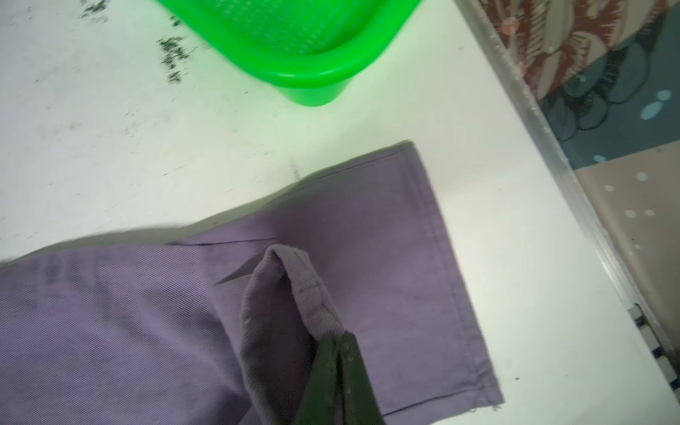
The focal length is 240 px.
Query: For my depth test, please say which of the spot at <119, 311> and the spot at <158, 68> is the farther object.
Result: The spot at <158, 68>.
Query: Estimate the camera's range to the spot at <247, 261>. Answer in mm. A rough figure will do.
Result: Roughly 201 mm.
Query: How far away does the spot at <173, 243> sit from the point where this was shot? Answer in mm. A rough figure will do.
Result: Roughly 201 mm.
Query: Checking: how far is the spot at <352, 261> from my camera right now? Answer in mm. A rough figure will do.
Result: Roughly 212 mm.
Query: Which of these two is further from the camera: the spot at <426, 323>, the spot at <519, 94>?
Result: The spot at <519, 94>.
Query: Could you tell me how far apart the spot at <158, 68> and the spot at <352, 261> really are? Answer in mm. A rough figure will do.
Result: Roughly 254 mm.
